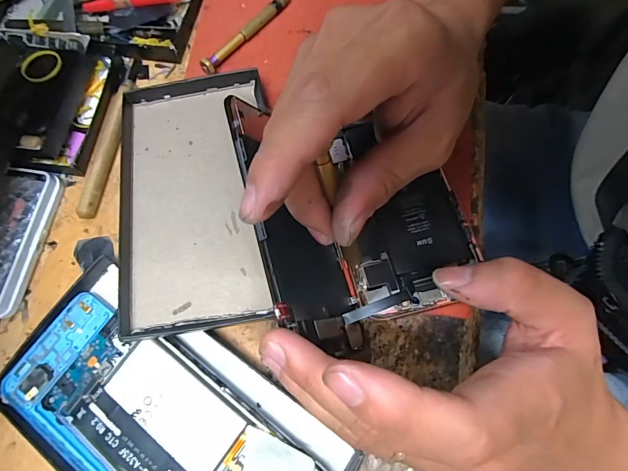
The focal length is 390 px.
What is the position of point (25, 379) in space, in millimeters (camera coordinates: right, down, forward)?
(-166, 83, 208)

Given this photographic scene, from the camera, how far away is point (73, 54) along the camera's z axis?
26.5 centimetres

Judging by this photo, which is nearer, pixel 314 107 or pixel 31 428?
pixel 314 107

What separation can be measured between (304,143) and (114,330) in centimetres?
16.9

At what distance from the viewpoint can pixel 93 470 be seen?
197 mm

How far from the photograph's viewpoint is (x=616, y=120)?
311 mm

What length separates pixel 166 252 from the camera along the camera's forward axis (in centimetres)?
22.7

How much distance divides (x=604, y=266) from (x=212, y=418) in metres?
0.27

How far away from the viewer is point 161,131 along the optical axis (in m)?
0.26

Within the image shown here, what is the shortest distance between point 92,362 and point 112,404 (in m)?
0.03

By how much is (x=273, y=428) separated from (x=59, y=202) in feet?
0.67

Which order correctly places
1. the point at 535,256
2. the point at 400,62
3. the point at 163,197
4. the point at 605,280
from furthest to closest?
the point at 535,256 > the point at 605,280 > the point at 163,197 > the point at 400,62

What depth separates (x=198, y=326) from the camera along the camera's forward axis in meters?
0.20

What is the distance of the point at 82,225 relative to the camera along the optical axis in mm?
250

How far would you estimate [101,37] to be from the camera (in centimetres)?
28.6

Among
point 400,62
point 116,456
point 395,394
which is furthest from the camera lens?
point 116,456

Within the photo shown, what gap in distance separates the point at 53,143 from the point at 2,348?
14.0cm

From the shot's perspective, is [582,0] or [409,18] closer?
[409,18]

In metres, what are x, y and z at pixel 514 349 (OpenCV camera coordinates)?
(0.081, 0.046, 0.166)

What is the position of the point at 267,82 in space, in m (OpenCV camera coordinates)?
(-0.035, -0.110, 0.277)

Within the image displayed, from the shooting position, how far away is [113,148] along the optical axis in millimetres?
261

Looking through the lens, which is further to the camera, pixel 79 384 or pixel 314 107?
pixel 79 384

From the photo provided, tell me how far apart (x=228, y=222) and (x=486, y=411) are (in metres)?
0.17
